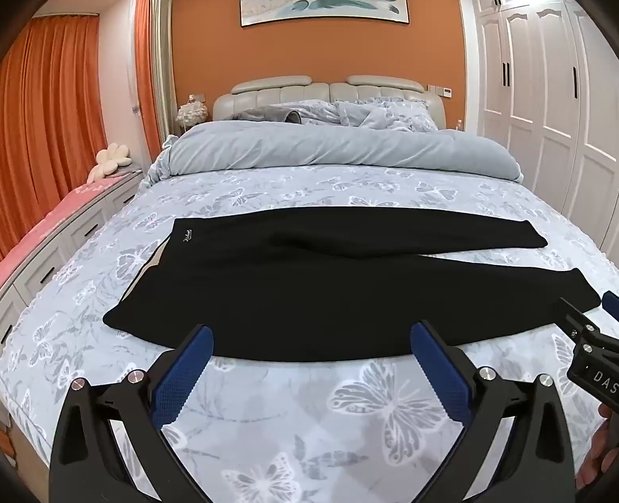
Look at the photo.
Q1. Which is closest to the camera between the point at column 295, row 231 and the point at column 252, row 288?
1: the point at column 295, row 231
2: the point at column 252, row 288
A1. 2: the point at column 252, row 288

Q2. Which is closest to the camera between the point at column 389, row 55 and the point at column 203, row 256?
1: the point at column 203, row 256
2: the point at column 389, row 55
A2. 1: the point at column 203, row 256

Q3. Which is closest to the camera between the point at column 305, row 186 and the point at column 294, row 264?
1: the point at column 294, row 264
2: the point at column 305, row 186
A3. 1: the point at column 294, row 264

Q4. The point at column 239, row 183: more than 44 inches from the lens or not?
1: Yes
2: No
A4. 2: No

